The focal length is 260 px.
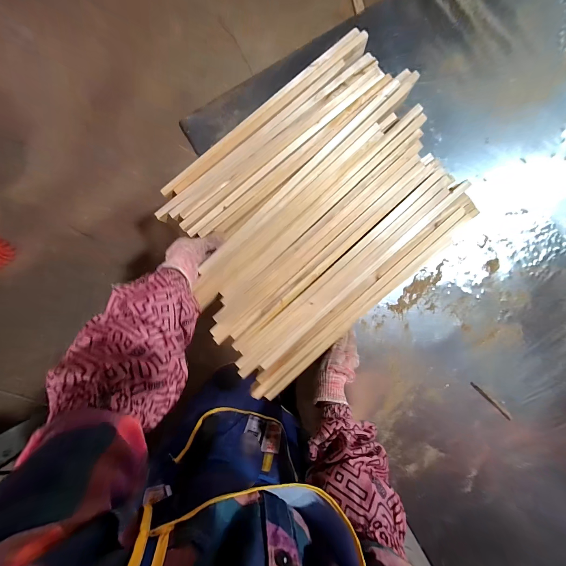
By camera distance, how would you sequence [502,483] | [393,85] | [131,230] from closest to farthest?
1. [393,85]
2. [502,483]
3. [131,230]

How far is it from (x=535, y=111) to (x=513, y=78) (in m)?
0.08

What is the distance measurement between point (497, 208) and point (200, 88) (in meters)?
1.37

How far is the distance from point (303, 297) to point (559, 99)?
2.189 ft

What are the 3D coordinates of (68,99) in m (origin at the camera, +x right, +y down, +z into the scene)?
(-0.970, -0.830, 1.172)

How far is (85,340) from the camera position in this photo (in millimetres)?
314

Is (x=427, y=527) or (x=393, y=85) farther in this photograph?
(x=427, y=527)

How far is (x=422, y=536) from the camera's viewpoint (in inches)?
21.19

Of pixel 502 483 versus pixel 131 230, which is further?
pixel 131 230

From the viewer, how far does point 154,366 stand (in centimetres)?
29.1

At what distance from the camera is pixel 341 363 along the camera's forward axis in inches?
17.51

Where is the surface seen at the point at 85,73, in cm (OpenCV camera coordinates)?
(-87.9, -93.2, 115.0)

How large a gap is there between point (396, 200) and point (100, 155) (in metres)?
1.36

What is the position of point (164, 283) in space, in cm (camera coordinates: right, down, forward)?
(-16.4, 0.1, 36.0)

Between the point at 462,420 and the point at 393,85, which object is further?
the point at 462,420

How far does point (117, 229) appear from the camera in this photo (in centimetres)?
132.4

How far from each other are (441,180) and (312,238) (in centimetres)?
25.4

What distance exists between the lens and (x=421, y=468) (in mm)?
538

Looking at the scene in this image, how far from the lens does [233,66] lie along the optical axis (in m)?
1.25

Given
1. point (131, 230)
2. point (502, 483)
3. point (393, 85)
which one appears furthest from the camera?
point (131, 230)

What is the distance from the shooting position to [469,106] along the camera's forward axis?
0.54m

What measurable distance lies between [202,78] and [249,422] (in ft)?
4.94

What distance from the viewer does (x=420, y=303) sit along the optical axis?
0.54m
